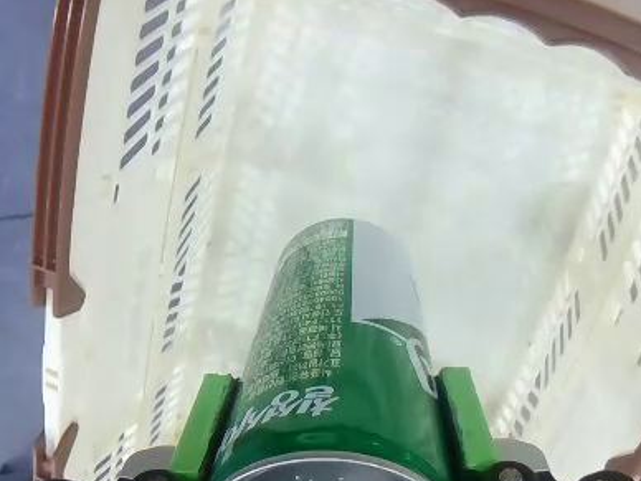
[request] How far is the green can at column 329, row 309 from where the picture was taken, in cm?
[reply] It's roughly 15 cm from the lens.
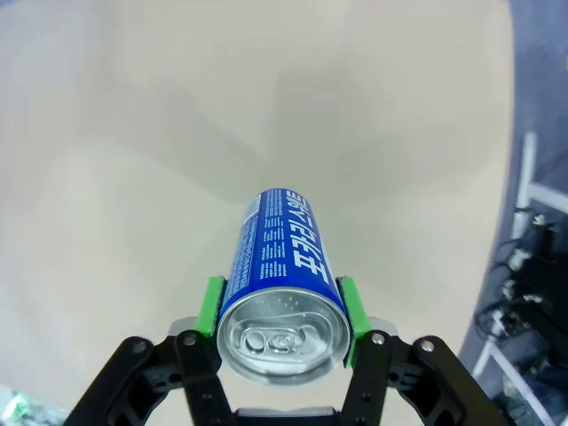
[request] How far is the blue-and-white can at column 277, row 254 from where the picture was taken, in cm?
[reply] It's roughly 13 cm from the lens.
